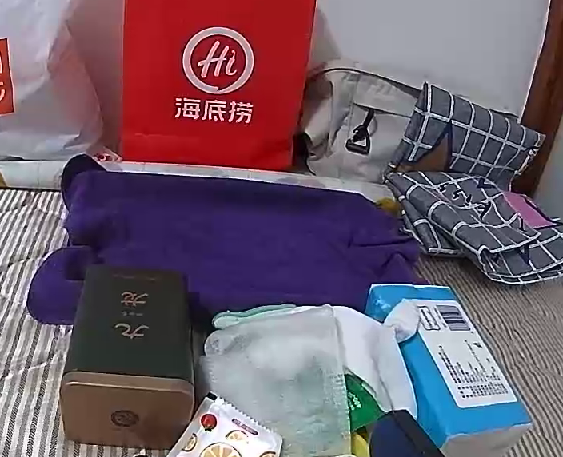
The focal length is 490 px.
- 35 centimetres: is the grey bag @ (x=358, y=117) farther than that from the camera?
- Yes.
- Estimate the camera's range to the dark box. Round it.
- Roughly 28 centimetres.
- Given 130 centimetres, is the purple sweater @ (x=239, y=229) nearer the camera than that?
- Yes.
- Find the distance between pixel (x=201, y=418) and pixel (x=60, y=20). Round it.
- Roughly 43 centimetres.
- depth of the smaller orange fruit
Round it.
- No smaller orange fruit in this image.
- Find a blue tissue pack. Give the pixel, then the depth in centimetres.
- (x=453, y=366), 34 centimetres
